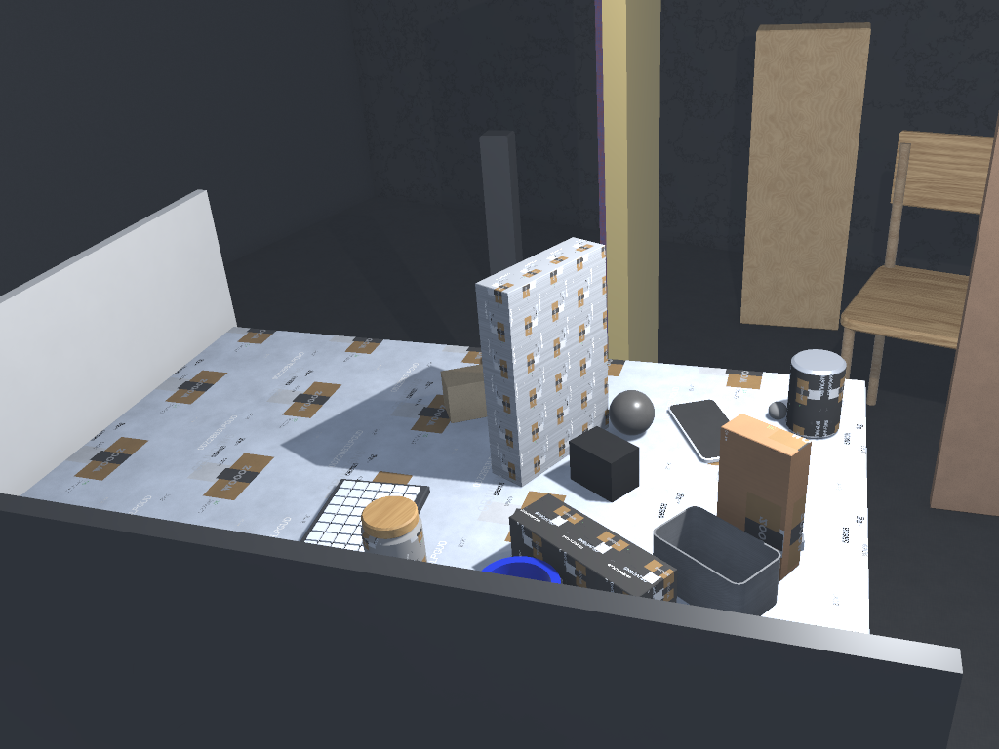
Measured point to point, the bin near column 721, row 556 and the box near column 765, row 485 are 11.6 cm apart.
Between the box near column 765, row 485 and the can near column 816, row 393, the lens is nearest to the box.
Between the bin near column 721, row 556 and point column 479, row 410, the object deeper in the scene is point column 479, row 410.
The Euclidean distance from point column 807, row 360 to the can near column 816, row 393 measures 5.0 cm.
Given point column 573, row 532 and point column 699, row 407, the farther one from the lens is point column 699, row 407.
As far as I can tell, point column 614, row 579 is 101.4 cm from the camera.
Along the optical axis, point column 807, row 360 is offset behind point column 796, row 498 by 27.3 cm.
The z-distance from the camera to point column 266, row 611 is 70.8 cm.
